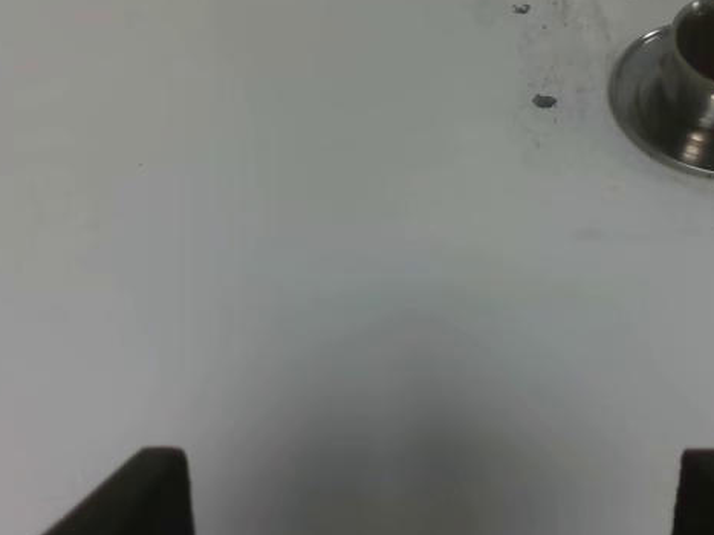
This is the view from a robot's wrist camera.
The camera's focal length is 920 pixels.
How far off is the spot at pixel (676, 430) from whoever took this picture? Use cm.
Around 35.4 cm
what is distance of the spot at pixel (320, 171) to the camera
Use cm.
Around 41.2 cm
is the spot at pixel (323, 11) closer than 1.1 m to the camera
Yes
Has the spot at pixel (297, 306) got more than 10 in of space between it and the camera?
Yes
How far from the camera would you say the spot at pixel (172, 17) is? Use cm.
Around 45.6 cm
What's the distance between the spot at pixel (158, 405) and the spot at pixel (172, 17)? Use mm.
Around 200 mm
